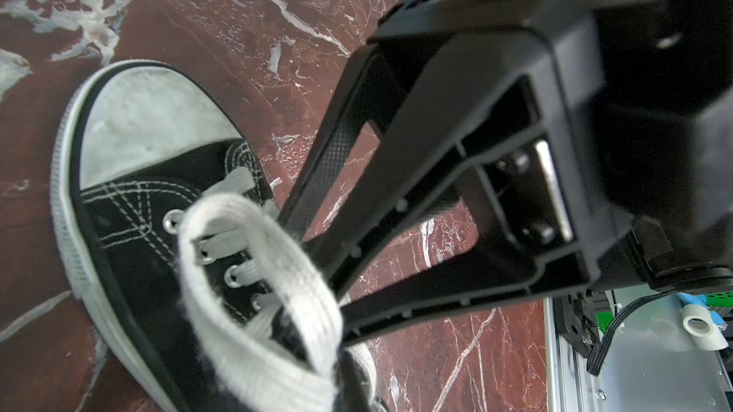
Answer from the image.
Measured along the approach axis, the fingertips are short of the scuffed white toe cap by 0.071 m.
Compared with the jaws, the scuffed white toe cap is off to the left.
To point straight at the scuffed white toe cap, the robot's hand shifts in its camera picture up.
